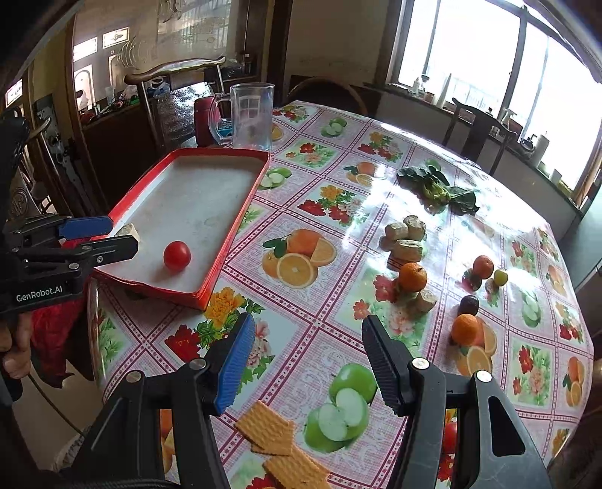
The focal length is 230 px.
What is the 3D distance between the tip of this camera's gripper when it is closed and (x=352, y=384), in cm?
9.8

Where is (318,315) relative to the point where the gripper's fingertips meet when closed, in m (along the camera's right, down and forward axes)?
(0.010, 0.018, 0.093)

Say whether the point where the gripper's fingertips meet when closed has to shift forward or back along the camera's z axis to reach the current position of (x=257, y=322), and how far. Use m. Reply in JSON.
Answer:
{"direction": "forward", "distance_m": 0.080}

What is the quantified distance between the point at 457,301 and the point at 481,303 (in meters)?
0.049

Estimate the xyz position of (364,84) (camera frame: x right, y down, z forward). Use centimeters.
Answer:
(42.2, -127.7, 130.6)

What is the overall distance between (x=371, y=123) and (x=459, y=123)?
1106 mm

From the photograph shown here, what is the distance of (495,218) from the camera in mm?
365

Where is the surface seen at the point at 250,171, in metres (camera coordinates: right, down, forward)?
(-0.098, -0.153, 0.375)

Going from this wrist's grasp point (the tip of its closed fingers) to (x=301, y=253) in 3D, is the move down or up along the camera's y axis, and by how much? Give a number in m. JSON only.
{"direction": "up", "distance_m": 0.043}

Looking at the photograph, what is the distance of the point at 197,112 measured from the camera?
1.485ft

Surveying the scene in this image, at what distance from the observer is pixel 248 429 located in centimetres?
14.4

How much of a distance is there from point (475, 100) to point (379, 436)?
1.893 meters

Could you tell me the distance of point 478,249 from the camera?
31.7cm

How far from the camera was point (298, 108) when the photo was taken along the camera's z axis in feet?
1.662

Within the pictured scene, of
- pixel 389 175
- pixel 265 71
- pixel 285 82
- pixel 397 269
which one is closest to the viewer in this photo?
pixel 397 269

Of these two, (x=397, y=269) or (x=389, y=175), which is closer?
(x=397, y=269)

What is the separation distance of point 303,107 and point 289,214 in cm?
39.0

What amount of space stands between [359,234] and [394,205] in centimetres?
10.9

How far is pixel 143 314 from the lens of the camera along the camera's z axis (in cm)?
19.4

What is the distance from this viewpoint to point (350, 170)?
416 mm

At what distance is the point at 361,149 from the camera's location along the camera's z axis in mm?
455

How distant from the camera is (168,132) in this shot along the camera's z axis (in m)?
0.613

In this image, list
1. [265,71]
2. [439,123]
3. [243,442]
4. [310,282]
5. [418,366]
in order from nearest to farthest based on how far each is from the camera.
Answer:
[418,366] → [243,442] → [310,282] → [439,123] → [265,71]

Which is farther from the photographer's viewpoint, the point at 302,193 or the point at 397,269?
the point at 302,193

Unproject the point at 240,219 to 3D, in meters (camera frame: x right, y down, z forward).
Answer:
(-0.080, -0.047, 0.268)

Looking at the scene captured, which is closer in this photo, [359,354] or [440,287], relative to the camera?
[359,354]

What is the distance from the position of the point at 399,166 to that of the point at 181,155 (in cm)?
44.8
